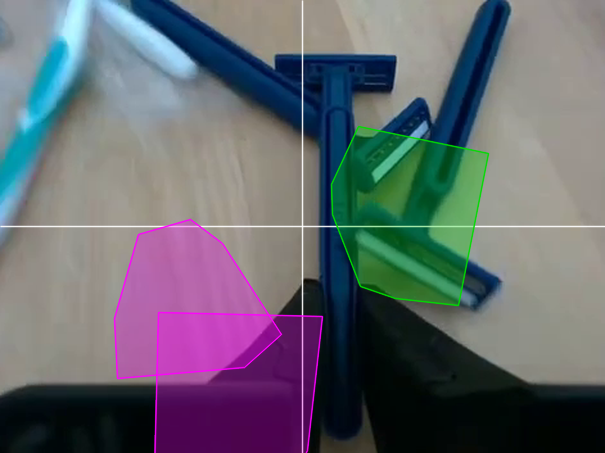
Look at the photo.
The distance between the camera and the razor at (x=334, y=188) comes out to four inches.
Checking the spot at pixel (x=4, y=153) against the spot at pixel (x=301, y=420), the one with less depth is the spot at pixel (x=301, y=420).
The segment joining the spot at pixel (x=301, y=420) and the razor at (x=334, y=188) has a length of three inches.
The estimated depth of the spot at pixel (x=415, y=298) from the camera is four inches.
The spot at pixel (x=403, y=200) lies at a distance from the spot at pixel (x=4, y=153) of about five inches.
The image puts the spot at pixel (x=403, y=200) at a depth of five inches.
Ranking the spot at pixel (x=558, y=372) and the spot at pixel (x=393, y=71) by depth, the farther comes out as the spot at pixel (x=393, y=71).
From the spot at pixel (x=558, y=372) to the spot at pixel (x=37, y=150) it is six inches.
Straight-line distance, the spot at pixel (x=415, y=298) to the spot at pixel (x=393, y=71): three inches.
